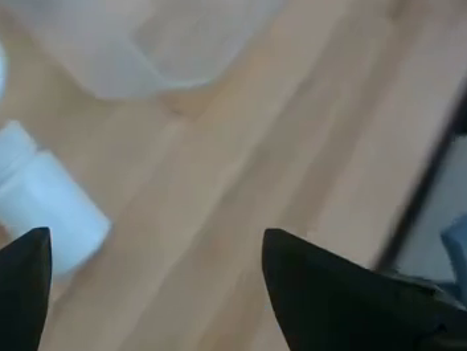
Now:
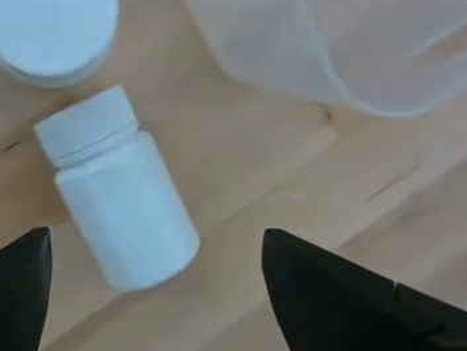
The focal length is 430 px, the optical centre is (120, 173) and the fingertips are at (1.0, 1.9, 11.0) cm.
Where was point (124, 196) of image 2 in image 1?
[43, 197]
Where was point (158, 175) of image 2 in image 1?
[63, 175]
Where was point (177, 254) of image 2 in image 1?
[94, 236]
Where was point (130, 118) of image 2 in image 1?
[30, 141]
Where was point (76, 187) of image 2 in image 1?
[4, 201]
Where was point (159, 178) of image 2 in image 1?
[65, 177]
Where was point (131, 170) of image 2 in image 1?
[43, 178]
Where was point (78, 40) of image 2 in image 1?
out of view
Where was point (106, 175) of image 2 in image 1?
[25, 186]
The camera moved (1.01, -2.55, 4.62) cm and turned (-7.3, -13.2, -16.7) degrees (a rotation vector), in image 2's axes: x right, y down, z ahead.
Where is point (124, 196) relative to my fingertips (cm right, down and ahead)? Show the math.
Same point in image 1: (43, 197)
Lens distortion: small
Without the rotation = (43, 197) rotated by (7.3, 13.2, 16.7) degrees = (146, 134)
Shift in y = 134 - 196 = -62 px
Pixels from centre = 134 - 173 = -39 px
Depth = (focal length × move down - pixels from centre × move ahead) / shift = (430 × (-2.55) - (-39) × 4.62) / (-62) = (-1096.5 - (-180.18)) / (-62) = -916.32 / (-62) = 14.8 cm
Right of the camera = (x - centre x) × depth / focal length = (124 - 120) × 14.8 / 430 = 0.1 cm
Down from the camera = (y - centre y) × depth / focal length = (196 - 173) × 14.8 / 430 = 0.8 cm
From the fingertips = (right, down, depth) - fingertips = (0.1, 0.8, 14.8) - (1.0, 1.9, 11.0) = (-0.9, -1.1, 3.8) cm
Between the fingers? no
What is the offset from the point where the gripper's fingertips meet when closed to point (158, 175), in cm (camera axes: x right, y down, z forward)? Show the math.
Same point in image 1: (63, 175)
Lens distortion: small
Without the rotation = (63, 175) rotated by (7.3, 13.2, 16.7) degrees = (171, 118)
Shift in y = 118 - 175 = -57 px
Pixels from centre = 118 - 173 = -55 px
Depth = (focal length × move down - pixels from centre × move ahead) / shift = (430 × (-2.55) - (-55) × 4.62) / (-57) = (-1096.5 - (-254.1)) / (-57) = -842.4 / (-57) = 14.8 cm
Right of the camera = (x - centre x) × depth / focal length = (158 - 120) × 14.8 / 430 = 1.3 cm
Down from the camera = (y - centre y) × depth / focal length = (175 - 173) × 14.8 / 430 = 0.1 cm
From the fingertips = (right, down, depth) - fingertips = (1.3, 0.1, 14.8) - (1.0, 1.9, 11.0) = (0.3, -1.8, 3.8) cm
Between the fingers? no
